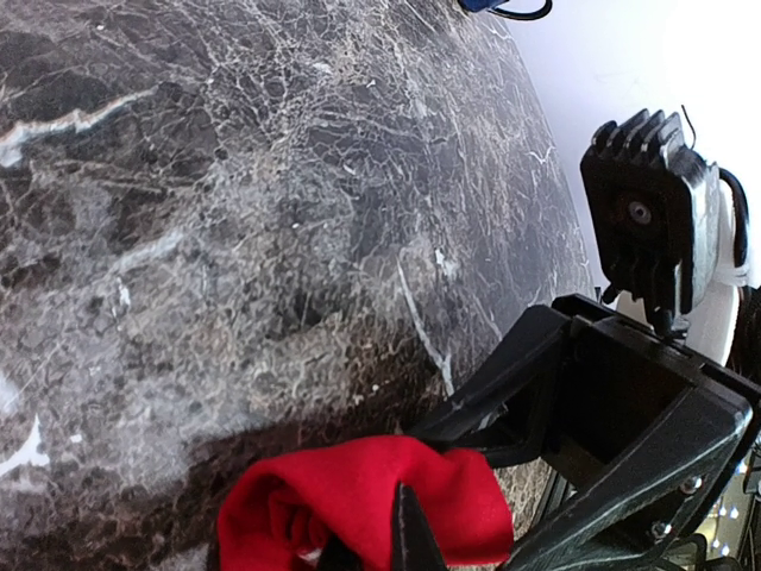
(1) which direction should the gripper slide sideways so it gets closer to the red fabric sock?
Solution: left
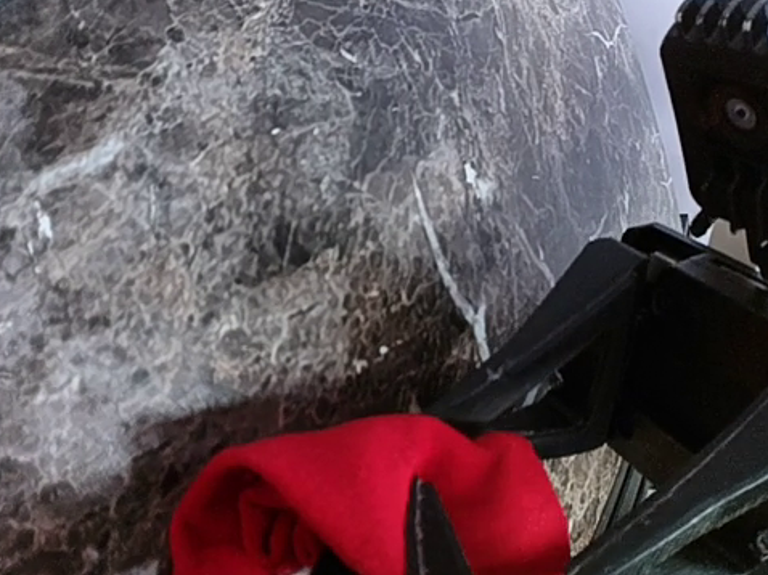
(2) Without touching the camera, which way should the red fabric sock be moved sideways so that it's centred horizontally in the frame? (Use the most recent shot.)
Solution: right
